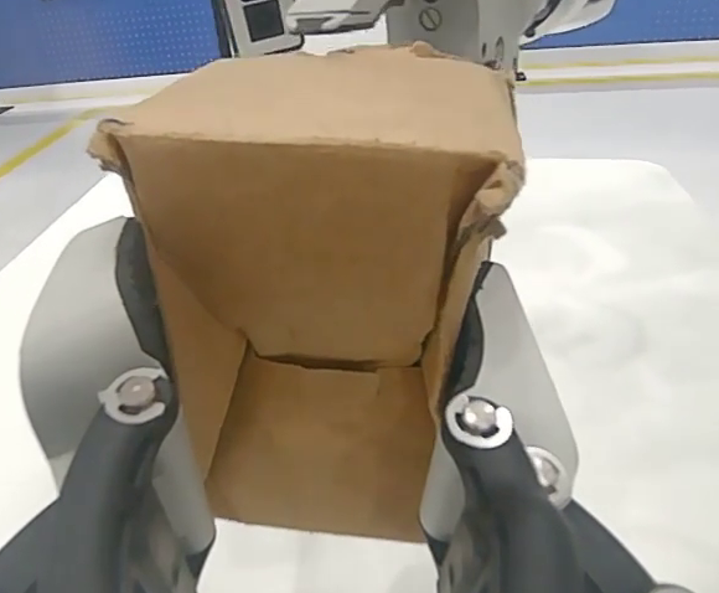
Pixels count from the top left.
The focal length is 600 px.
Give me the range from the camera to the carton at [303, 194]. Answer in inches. It's roughly 4.1 in from the lens.
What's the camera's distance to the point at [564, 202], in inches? Maybe 21.3 in.
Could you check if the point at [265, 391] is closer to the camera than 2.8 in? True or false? false
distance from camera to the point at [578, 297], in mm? The depth is 421 mm.
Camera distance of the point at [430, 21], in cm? Depth: 20.3 cm.
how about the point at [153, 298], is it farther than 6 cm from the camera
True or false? true
